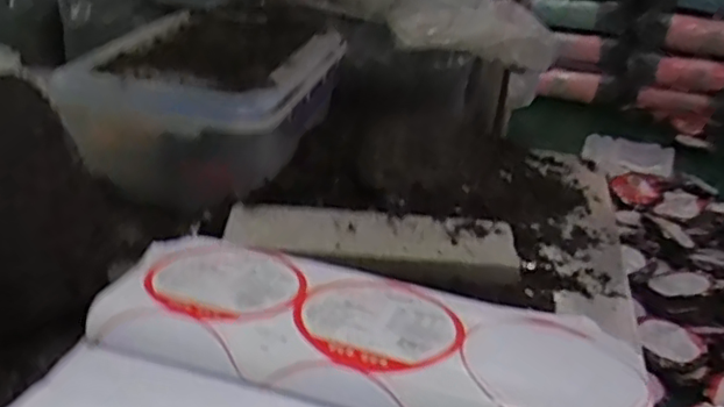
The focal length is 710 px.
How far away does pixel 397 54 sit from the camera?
1.28 metres

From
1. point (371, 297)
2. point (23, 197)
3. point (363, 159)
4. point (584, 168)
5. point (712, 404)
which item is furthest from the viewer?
point (712, 404)

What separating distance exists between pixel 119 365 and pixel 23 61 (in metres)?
0.87

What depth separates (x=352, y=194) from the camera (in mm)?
878

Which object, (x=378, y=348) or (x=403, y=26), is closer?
(x=378, y=348)

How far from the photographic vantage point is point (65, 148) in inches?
23.46

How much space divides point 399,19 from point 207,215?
637mm

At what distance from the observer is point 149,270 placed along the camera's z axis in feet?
2.20

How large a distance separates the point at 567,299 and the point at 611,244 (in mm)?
217

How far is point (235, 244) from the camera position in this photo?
2.491 feet

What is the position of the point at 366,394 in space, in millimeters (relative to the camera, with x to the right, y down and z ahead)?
(3, 155, 575)

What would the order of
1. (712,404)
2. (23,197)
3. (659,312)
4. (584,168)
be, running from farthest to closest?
1. (659,312)
2. (712,404)
3. (584,168)
4. (23,197)

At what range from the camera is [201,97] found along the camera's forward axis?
0.83m

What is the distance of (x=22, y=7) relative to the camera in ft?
4.14

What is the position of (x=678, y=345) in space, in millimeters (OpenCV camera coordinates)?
(724, 327, 1654)

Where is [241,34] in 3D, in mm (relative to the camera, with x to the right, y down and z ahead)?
(-194, -272, 1138)

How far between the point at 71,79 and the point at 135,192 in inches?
6.14

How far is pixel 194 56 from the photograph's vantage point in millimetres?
955

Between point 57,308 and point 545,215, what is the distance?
667 millimetres

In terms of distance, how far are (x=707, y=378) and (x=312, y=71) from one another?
121.3 centimetres

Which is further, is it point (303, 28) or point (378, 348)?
point (303, 28)

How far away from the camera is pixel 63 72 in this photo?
33.91 inches
